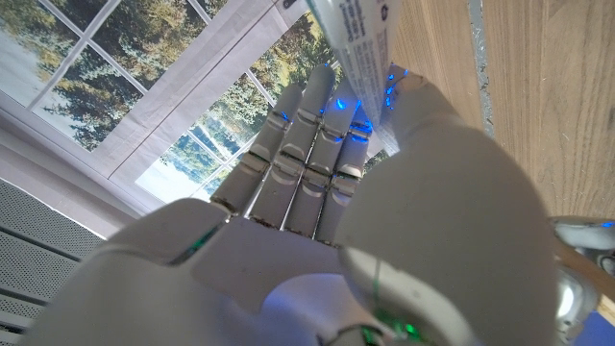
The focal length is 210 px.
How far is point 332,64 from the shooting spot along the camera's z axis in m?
0.497

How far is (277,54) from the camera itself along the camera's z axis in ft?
1.525

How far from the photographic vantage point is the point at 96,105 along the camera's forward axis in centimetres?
45.6

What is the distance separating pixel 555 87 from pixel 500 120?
0.314 feet

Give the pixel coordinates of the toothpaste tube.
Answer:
(360, 48)

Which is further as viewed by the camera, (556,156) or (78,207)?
(78,207)

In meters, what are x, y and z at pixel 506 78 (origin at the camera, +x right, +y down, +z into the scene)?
(0.237, -0.115, 0.261)

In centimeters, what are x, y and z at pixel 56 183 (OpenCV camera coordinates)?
(-59.5, 0.5, 50.3)

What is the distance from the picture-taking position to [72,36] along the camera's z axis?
39.9cm

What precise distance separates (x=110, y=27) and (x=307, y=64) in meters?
0.375

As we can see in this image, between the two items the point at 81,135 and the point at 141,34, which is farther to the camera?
the point at 81,135

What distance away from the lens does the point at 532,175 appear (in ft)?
1.025

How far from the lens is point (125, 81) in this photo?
445 mm

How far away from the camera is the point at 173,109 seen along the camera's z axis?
483 mm

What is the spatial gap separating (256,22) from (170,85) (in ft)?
0.718

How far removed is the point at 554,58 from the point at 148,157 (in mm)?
706

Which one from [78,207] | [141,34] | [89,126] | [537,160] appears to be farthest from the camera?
[78,207]

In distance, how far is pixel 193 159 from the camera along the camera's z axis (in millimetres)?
546
